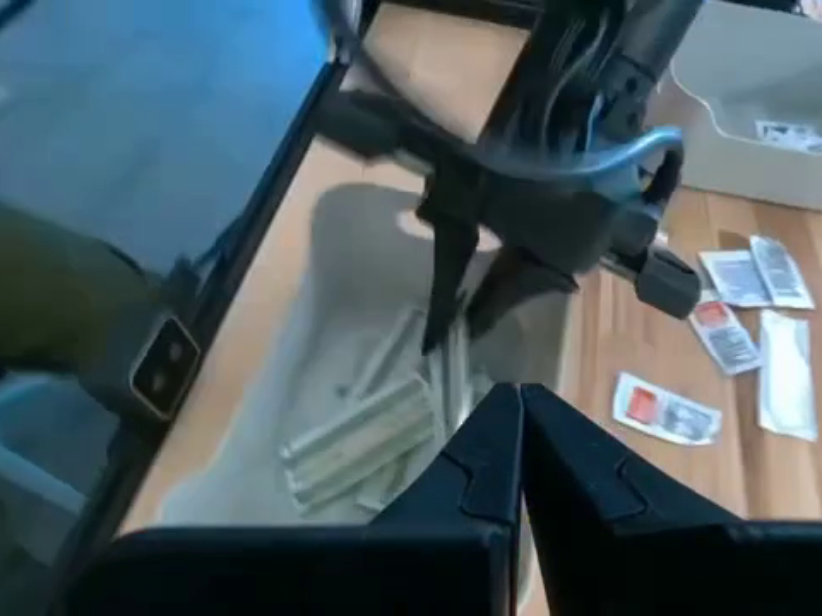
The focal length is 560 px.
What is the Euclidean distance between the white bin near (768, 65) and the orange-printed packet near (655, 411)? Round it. approximately 0.34 m
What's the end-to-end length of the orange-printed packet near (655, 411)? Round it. approximately 0.06 m
